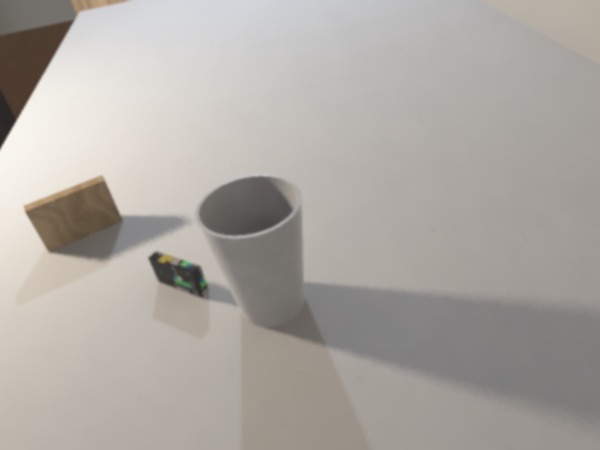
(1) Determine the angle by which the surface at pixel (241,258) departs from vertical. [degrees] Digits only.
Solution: 7
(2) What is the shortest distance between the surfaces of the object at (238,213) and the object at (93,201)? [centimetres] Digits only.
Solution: 20.8
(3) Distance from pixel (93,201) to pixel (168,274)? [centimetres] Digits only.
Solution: 15.8
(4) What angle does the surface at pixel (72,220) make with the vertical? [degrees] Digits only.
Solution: 0
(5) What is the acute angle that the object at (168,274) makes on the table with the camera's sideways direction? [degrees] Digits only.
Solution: 30
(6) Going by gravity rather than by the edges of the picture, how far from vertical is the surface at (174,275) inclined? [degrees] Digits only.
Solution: 0
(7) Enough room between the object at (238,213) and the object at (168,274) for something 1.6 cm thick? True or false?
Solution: true
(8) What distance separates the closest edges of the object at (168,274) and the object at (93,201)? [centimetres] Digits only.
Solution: 12.9
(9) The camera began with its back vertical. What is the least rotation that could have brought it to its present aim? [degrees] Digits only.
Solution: 38
